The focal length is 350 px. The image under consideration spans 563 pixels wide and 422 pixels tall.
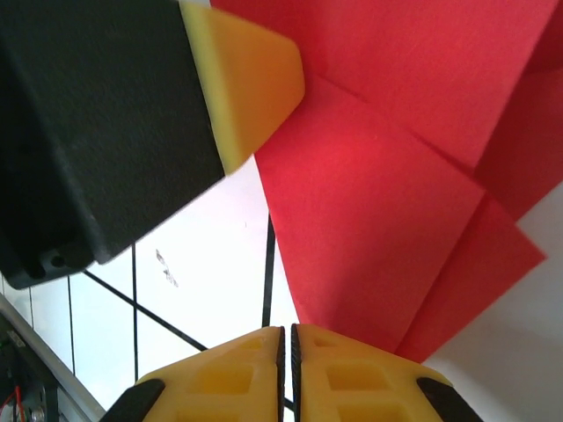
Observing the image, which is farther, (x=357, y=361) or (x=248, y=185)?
(x=248, y=185)

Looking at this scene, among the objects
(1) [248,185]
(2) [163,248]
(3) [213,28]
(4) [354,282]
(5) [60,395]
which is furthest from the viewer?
(5) [60,395]

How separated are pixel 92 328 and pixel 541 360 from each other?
261mm

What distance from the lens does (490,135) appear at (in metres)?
0.079

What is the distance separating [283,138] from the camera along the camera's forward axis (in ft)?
0.367

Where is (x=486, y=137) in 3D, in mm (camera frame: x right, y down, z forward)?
(47, -18, 80)

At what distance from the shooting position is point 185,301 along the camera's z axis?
16.8 centimetres

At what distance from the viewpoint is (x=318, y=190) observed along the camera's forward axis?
10.9 centimetres

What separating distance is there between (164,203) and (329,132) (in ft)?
0.174

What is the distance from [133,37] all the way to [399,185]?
7.1cm

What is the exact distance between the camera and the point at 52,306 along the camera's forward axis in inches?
11.71

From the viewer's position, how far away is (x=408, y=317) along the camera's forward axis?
9.5 cm

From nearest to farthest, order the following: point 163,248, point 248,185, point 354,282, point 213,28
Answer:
point 213,28, point 354,282, point 248,185, point 163,248

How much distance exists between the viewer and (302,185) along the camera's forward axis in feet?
0.368

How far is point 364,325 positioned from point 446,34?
8.0 centimetres

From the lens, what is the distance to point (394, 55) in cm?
9.0

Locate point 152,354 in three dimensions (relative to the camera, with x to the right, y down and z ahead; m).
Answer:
(-0.073, 0.079, 0.195)

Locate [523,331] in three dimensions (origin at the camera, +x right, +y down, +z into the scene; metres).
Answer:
(0.058, 0.028, 0.082)

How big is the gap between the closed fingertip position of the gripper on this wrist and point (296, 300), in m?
0.030

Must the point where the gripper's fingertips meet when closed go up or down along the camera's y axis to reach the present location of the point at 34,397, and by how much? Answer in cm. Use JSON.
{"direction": "down", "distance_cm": 14.3}

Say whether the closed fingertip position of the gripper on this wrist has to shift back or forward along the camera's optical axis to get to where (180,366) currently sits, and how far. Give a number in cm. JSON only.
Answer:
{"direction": "back", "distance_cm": 2.5}

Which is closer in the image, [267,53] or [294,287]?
[267,53]

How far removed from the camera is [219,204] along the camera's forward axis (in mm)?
144

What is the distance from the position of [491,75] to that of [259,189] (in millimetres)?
79

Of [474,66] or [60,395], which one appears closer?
[474,66]

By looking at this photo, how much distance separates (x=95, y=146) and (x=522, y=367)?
0.108 m

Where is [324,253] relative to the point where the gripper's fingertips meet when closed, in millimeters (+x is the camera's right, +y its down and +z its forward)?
(12, -22, 18)
